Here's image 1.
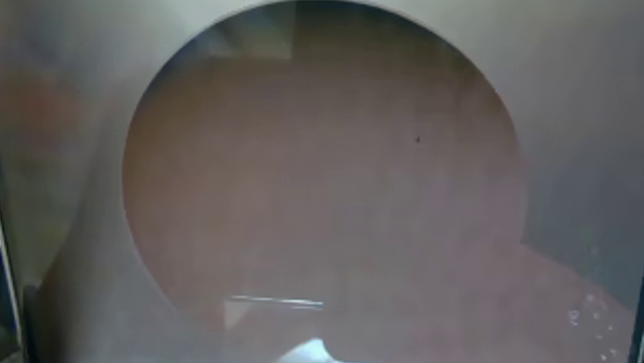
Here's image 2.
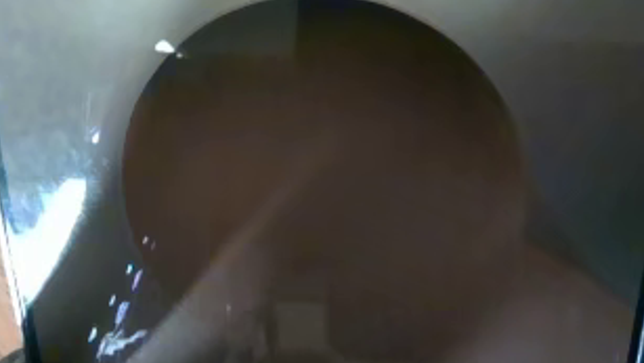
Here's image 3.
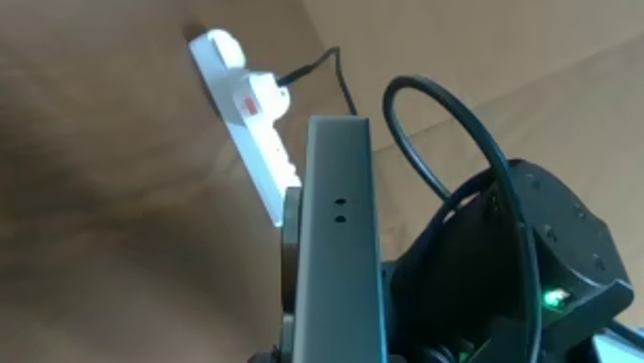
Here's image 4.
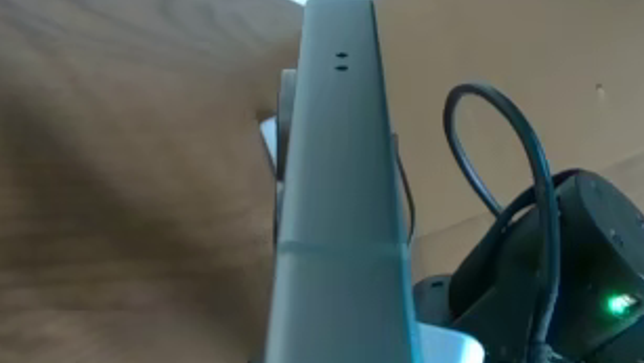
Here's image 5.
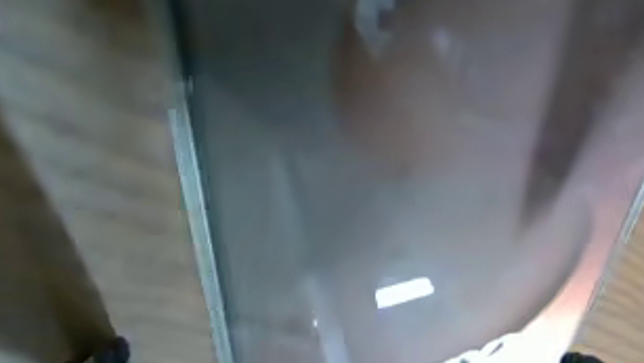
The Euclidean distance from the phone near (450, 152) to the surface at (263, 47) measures thirty-four millimetres.
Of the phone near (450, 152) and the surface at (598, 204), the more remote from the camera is the surface at (598, 204).
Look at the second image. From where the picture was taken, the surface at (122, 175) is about eighty-three millimetres away.
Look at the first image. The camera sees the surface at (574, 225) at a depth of seventy-eight millimetres.
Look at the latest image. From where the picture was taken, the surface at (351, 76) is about seventy-seven millimetres away.
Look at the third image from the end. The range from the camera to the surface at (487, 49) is nine hundred ninety-three millimetres.
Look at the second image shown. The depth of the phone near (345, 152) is eighty millimetres.
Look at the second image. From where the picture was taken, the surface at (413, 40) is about seventy-seven millimetres away.
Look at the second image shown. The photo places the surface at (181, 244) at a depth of eighty-four millimetres.
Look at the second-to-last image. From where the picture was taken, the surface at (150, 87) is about five hundred ninety-seven millimetres away.
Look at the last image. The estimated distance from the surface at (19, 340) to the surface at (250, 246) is thirty-two millimetres.
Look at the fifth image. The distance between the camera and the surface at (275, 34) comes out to sixty-nine millimetres.
